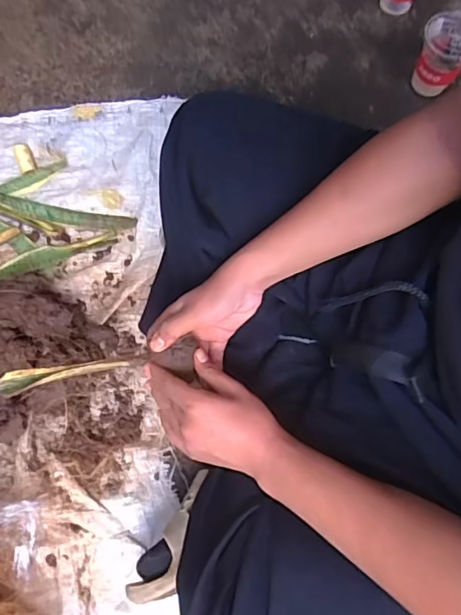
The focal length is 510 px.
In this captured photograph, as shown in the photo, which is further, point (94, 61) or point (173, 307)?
point (94, 61)

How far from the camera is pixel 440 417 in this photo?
43.8cm

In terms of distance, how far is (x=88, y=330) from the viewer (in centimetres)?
71.4

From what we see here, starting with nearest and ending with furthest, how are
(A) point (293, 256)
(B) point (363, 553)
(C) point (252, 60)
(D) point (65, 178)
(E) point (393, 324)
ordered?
(B) point (363, 553)
(E) point (393, 324)
(A) point (293, 256)
(D) point (65, 178)
(C) point (252, 60)

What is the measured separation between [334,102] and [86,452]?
2.247 ft

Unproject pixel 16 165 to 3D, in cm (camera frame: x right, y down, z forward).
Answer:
(-34.9, -23.1, 80.2)

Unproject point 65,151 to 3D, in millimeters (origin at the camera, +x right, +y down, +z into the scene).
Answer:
(-273, -259, 817)

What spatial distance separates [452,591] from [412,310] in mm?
207

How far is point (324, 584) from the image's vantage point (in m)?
0.435

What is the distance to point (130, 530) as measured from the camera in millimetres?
663

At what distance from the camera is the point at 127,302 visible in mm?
738

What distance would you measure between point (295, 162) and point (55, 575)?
22.47 inches

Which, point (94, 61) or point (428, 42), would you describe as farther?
point (94, 61)

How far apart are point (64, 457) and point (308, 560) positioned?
0.363m

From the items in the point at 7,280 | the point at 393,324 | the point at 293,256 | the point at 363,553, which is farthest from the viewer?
the point at 7,280

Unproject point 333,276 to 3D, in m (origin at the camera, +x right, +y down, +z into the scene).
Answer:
(0.109, -0.034, 0.540)

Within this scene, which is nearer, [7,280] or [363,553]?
[363,553]

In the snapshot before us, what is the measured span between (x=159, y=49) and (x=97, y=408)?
2.069 feet

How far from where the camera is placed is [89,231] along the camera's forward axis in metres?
0.774

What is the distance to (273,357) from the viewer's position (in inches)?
24.07

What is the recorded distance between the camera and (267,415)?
49.4 cm

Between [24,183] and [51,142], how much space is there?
0.090 meters

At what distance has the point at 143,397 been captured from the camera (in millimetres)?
709
